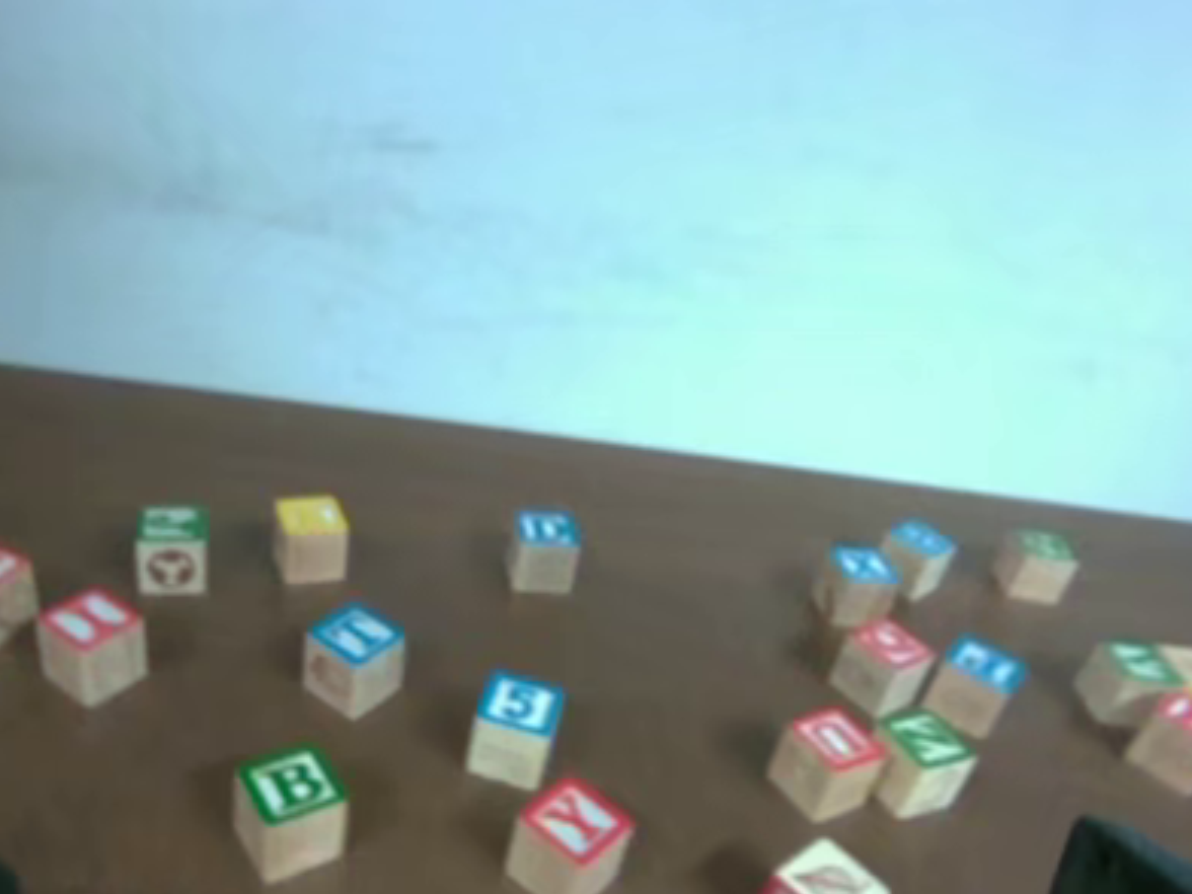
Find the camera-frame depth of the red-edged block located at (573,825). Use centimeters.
~34.3 centimeters

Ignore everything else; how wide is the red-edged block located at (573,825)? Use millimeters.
~40 millimeters

